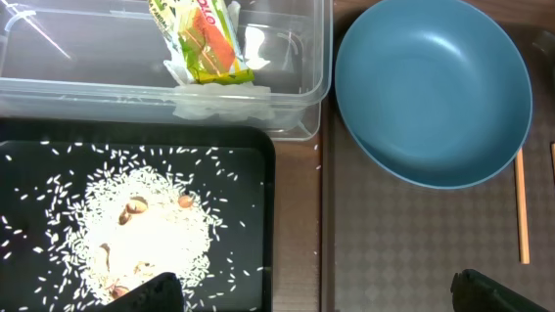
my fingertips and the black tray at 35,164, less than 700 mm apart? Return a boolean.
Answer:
True
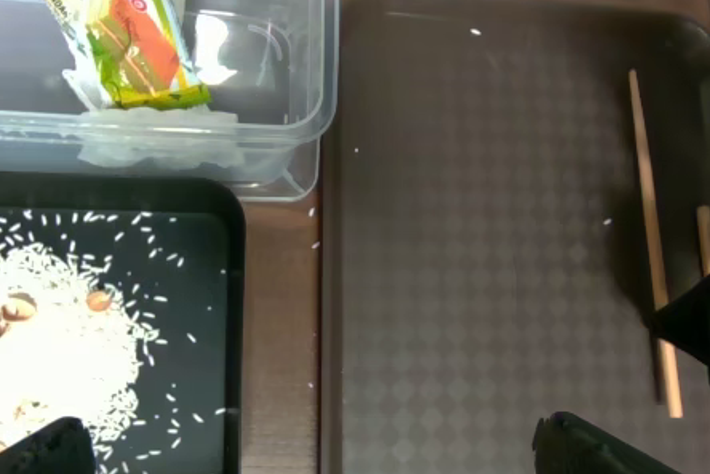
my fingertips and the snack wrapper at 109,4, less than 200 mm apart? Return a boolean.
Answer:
False
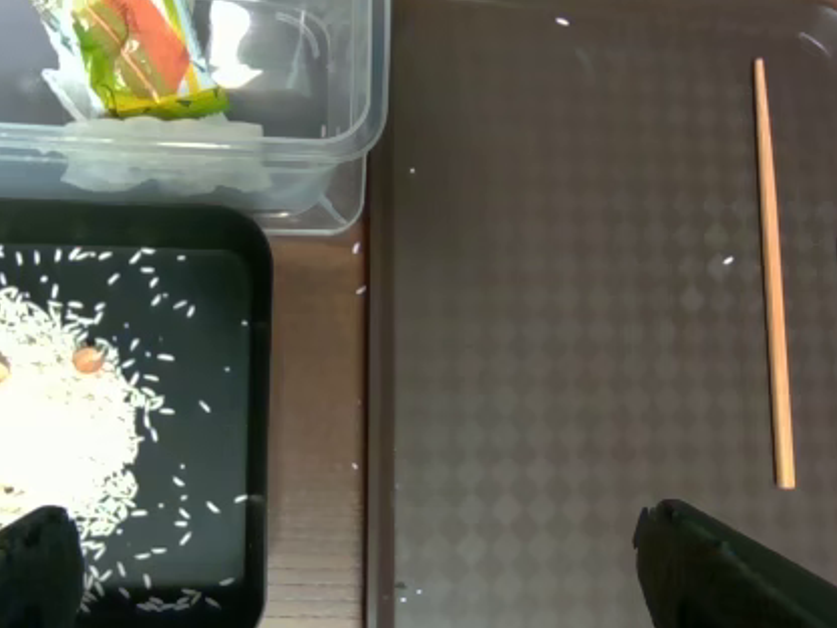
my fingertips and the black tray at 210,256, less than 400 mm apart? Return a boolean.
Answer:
True
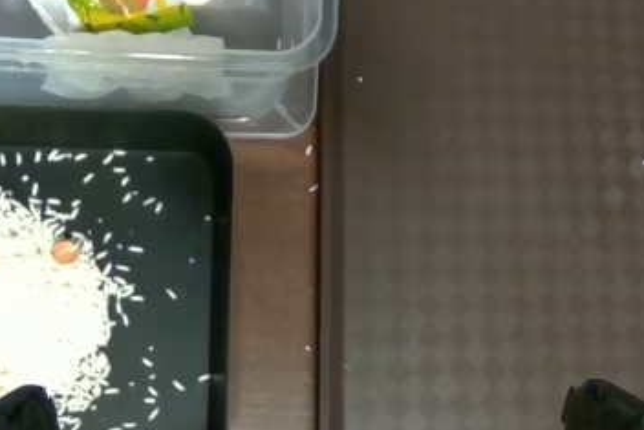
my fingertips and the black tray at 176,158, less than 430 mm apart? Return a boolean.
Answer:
True
